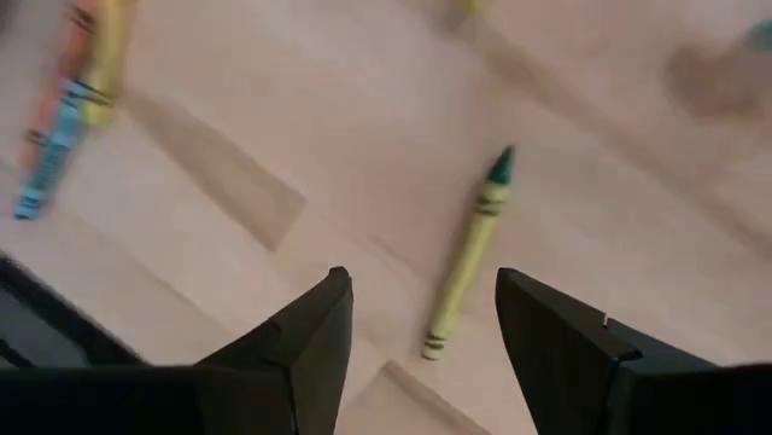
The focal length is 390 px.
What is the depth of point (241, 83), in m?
0.162
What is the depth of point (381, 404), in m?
0.190
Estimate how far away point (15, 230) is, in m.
0.208
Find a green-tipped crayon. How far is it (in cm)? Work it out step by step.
Pixel: (467, 256)
Edge pixels: (427, 357), (513, 146)
Span in pixels = sqrt((513 - 427)^2 + (357 - 146)^2) = 228 px
Actual span: about 10.0 cm
Distance = focal length * actual span / span in pixels = 390 * 10.0 / 228 = 17.1 cm
